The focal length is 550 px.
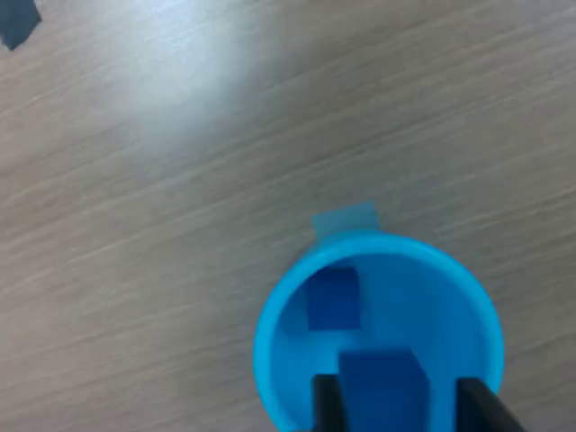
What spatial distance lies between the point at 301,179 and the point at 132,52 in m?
0.107

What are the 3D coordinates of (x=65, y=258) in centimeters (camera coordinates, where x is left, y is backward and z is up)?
(11.8, -29.6, -2.2)

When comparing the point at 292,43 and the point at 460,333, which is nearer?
the point at 460,333

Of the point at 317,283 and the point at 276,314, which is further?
the point at 317,283

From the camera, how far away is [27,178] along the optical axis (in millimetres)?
291

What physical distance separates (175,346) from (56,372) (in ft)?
0.222

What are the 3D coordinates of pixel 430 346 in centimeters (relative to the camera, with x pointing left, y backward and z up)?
(-7.1, -27.3, -6.4)

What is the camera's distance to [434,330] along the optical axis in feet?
0.897

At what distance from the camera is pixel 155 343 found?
301 mm

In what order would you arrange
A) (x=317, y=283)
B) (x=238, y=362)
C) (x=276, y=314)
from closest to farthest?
(x=276, y=314) → (x=317, y=283) → (x=238, y=362)

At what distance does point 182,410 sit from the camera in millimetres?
306

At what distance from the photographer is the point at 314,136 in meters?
0.283

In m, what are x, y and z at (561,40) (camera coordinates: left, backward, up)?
(-0.134, -0.272, 0.086)

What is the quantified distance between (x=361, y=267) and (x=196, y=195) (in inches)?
3.69

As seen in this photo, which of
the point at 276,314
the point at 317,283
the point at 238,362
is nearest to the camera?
the point at 276,314

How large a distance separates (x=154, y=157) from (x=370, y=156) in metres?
0.112

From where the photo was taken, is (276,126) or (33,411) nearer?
(276,126)

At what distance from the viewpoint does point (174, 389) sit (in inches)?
11.99

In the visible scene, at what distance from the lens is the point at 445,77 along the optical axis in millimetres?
276

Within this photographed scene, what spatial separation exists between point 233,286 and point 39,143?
4.94 inches

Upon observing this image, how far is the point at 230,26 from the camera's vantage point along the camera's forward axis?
27.7 cm

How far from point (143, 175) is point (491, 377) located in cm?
19.1

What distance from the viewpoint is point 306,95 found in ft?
0.918
